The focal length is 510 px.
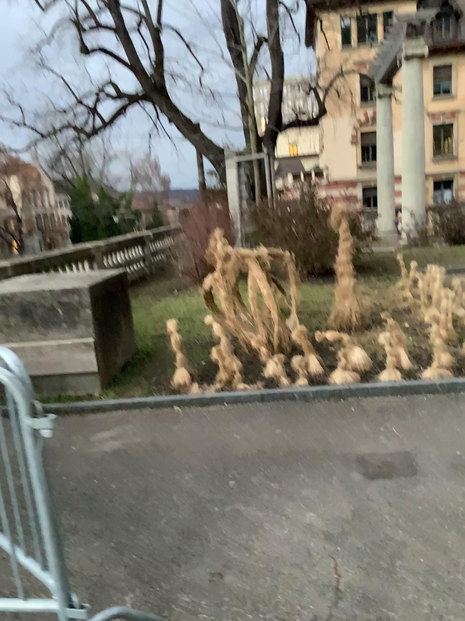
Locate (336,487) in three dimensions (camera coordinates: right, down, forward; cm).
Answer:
(55, 97, 270)

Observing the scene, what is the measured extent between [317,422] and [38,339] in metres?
2.45

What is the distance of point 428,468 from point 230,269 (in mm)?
2603

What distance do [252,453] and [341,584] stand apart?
1.23m

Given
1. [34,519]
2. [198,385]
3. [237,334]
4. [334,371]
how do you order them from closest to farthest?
[34,519]
[334,371]
[198,385]
[237,334]

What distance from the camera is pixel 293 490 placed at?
2.72m

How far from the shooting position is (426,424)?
10.9 ft

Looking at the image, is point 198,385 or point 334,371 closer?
point 334,371

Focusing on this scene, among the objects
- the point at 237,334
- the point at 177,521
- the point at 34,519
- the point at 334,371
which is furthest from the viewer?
the point at 237,334

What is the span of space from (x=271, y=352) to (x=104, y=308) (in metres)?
1.50

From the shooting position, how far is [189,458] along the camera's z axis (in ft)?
10.5

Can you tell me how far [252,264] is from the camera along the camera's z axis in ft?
15.5

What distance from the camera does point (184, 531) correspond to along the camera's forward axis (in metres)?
2.44

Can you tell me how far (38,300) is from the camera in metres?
4.40

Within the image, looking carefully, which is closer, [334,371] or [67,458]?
[67,458]

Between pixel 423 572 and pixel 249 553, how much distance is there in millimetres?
714

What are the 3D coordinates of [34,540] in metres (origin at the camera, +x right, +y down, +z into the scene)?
(-0.69, 0.83, 1.80)

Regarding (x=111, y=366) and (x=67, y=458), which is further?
(x=111, y=366)

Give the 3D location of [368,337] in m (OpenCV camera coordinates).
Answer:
(1.17, 0.29, 4.42)

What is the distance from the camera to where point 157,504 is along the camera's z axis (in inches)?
106

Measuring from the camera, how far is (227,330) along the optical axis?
4746mm

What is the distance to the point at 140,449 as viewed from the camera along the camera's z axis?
339cm

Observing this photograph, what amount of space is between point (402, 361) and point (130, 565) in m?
2.61
